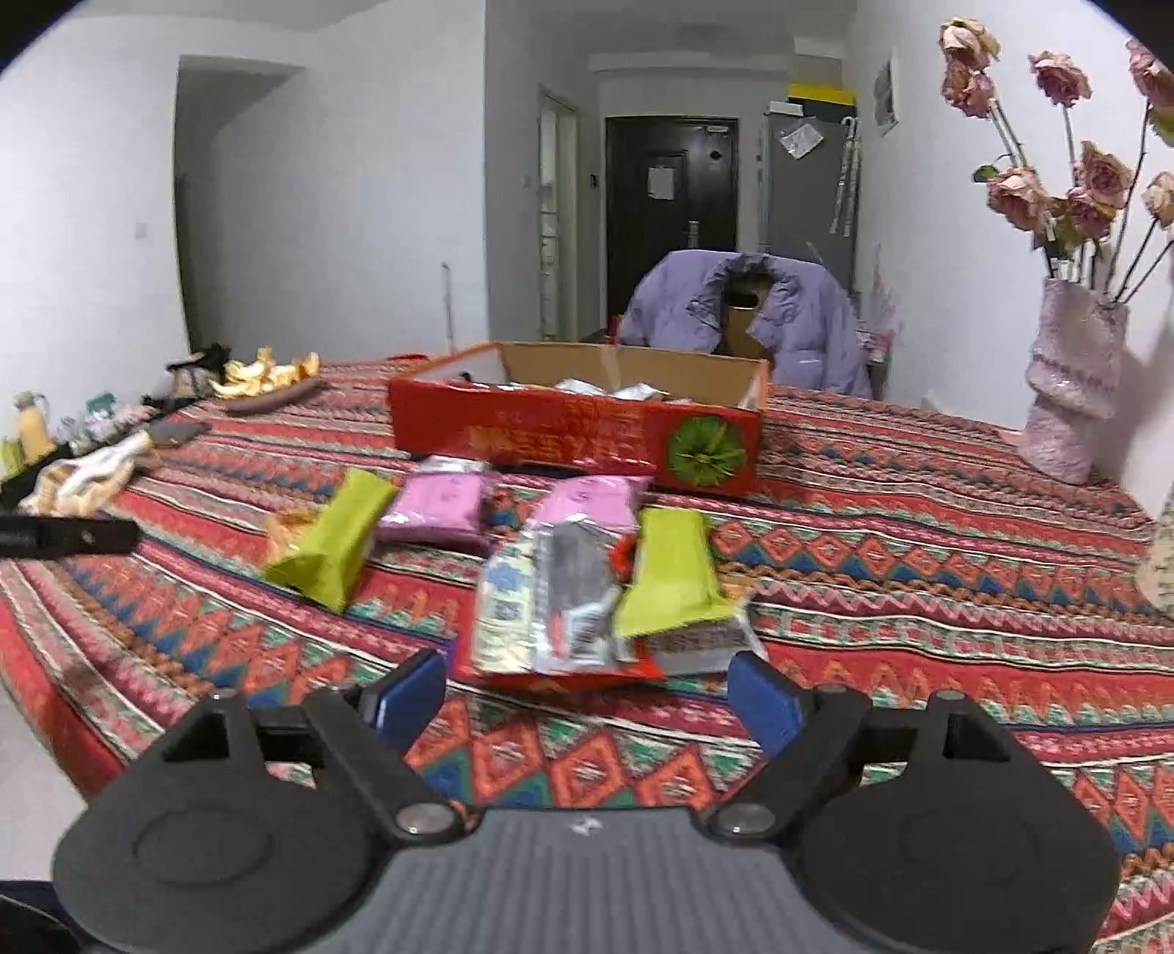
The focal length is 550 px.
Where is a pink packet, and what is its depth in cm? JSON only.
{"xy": [605, 501], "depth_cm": 36.3}
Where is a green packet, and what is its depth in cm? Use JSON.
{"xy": [323, 568], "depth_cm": 30.3}
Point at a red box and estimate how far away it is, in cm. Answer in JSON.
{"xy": [486, 402], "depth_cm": 42.9}
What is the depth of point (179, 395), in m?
1.89
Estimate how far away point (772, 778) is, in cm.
6.4
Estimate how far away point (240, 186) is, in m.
2.70
